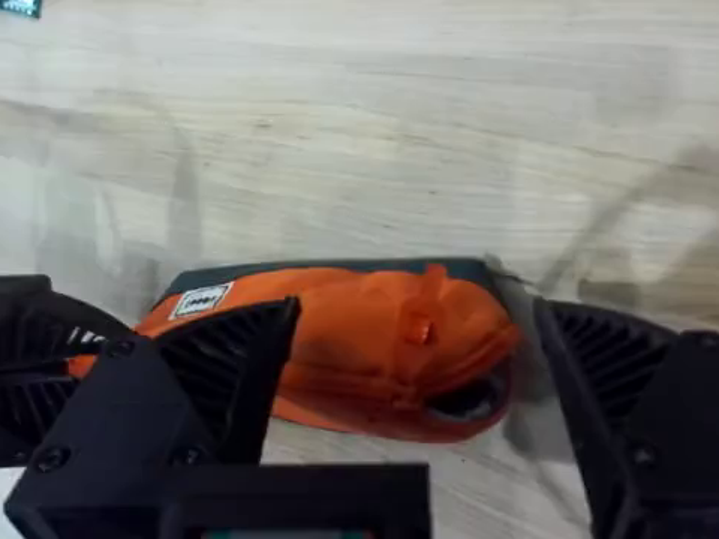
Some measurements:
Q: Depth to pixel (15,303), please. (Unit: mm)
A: roughly 274 millimeters
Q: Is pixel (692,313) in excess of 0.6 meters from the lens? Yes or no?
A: no
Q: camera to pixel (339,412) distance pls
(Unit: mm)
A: roughly 234 millimeters
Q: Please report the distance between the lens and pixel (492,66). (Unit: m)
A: roughly 0.266 meters
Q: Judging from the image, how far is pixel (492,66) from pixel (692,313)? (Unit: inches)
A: roughly 5.9 inches
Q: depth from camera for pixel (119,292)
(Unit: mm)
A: roughly 418 millimeters
